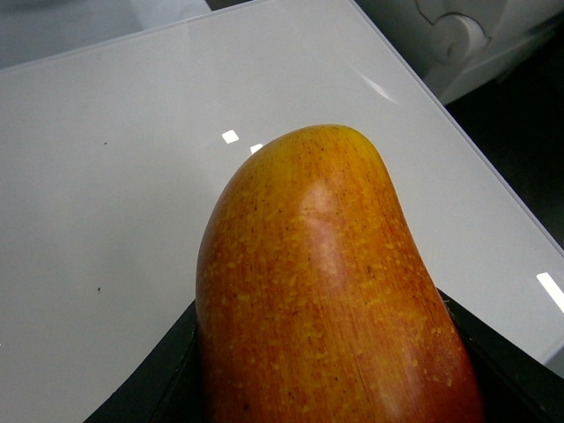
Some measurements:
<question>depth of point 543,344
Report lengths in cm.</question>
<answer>17.5 cm</answer>
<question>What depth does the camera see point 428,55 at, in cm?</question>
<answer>26.2 cm</answer>
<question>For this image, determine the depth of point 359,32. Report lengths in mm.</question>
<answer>249 mm</answer>
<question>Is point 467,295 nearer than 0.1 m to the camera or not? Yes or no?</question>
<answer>No</answer>
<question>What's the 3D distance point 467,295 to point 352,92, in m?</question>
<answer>0.143 m</answer>
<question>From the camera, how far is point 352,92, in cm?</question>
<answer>23.3 cm</answer>
